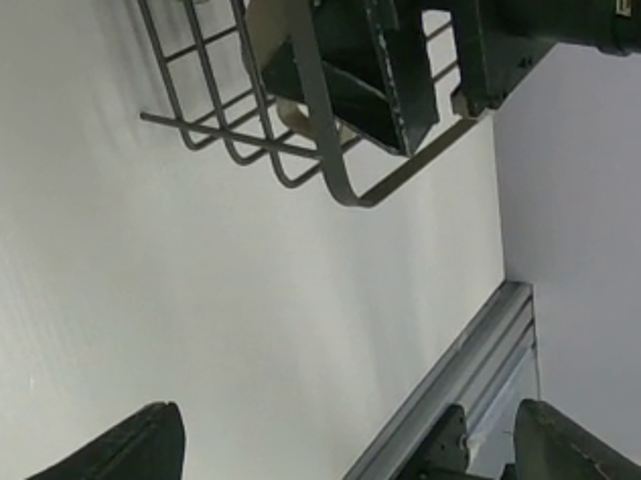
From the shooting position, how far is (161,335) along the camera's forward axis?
38.0cm

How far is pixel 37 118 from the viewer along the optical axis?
31.7cm

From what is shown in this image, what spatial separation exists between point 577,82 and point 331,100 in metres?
0.509

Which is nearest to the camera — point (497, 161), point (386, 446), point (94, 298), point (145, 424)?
point (145, 424)

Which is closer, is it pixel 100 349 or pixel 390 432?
pixel 100 349

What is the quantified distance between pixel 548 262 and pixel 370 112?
0.584m

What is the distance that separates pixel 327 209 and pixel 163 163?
0.148 meters

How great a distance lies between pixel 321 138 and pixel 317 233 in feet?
0.646

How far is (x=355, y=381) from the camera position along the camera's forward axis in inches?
21.57

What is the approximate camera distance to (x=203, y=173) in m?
0.401

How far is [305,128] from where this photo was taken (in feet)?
1.068

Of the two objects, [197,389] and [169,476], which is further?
[197,389]

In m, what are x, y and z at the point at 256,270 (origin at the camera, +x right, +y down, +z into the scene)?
(-0.035, 0.018, 0.442)

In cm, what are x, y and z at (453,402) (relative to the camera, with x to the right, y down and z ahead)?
(11.7, 14.3, 68.4)

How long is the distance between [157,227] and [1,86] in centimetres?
9.8

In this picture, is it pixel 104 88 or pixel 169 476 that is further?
pixel 104 88

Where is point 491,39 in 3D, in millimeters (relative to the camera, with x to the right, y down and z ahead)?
(54, -63, 255)

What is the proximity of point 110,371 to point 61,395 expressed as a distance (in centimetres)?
2.8

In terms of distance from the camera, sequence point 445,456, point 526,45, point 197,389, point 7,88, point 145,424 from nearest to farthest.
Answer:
point 145,424, point 526,45, point 7,88, point 197,389, point 445,456

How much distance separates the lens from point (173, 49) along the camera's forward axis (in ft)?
1.241

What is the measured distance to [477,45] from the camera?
25.3 centimetres

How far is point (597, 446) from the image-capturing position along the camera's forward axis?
0.114 meters

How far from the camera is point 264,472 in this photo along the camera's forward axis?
45.9cm
